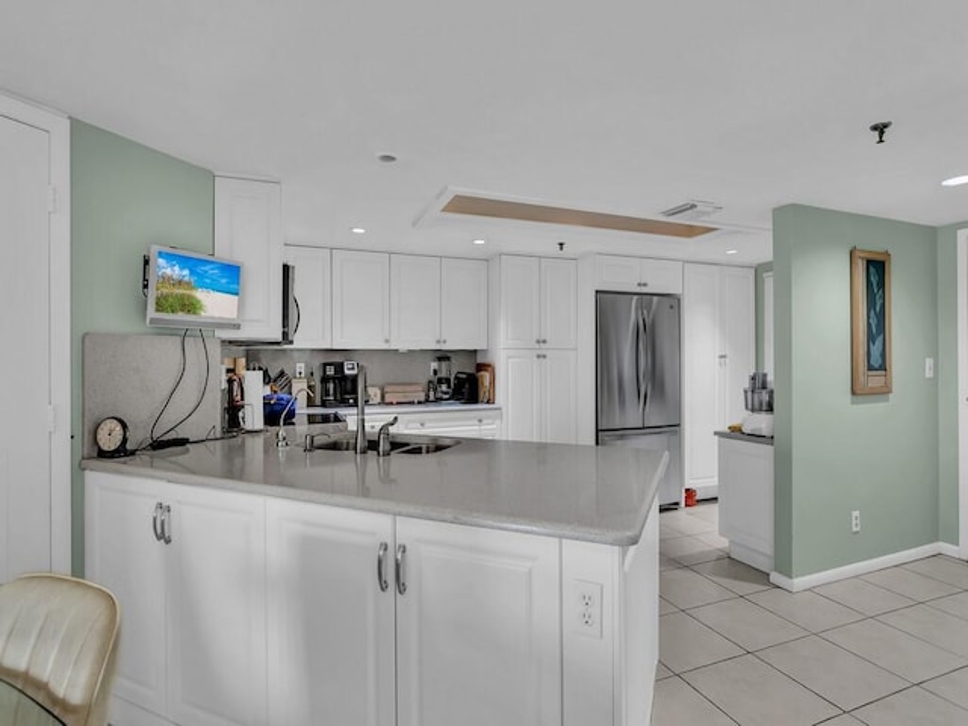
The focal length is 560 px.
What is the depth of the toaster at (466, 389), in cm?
518.8
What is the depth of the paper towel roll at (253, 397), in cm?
304.1
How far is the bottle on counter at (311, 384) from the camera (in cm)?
482.4
